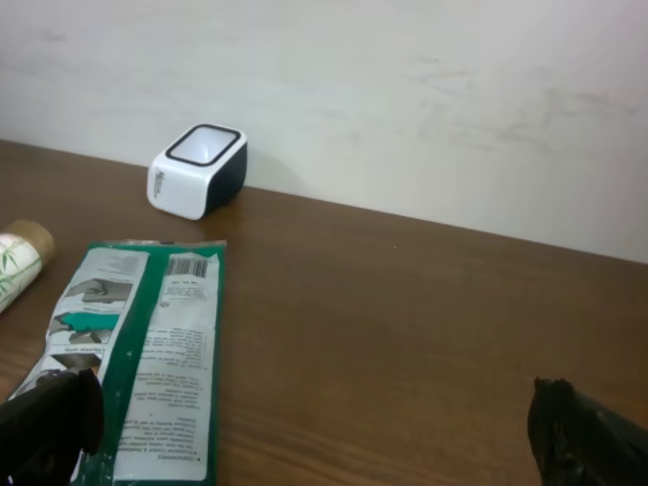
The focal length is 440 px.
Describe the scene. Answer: A brown wooden table stands against a scuffed pale wall. A small white and black device sits near the wall, with a green and white printed packet and a leaf-patterned cylinder on the left side. Two dark gripper fingers show at the lower edges, and the right side of the table is mostly empty.
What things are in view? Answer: A white and black boxy device, a green and white printed packet, and part of a cylinder with a leaf pattern are on a brown table.
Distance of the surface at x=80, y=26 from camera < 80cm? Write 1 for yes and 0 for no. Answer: 1
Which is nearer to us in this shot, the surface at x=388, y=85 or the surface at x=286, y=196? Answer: surface at x=388, y=85
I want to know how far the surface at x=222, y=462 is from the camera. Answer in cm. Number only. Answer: 26.5
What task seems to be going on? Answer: Possibly handling items on a table; the exact task is unclear.
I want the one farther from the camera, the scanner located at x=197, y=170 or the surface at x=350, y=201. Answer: surface at x=350, y=201
